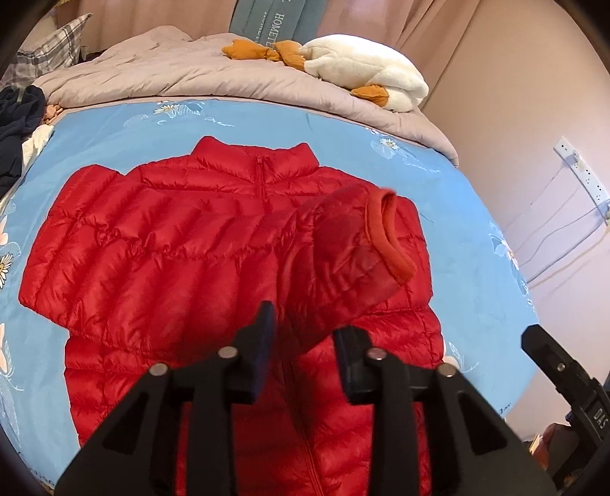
[request] What's the distance to the red jacket located at <160, 244> from the camera position?
[A] 0.165 metres [B] 0.698 metres [C] 0.266 metres [D] 0.431 metres
[reply] A
[request] What's the distance to point <478, 225> from the camera position?
[A] 0.495 metres [B] 0.770 metres [C] 0.318 metres
[reply] A
[request] What's the distance to point <263, 113> from the camera position?
[A] 0.474 metres [B] 0.753 metres
[reply] A
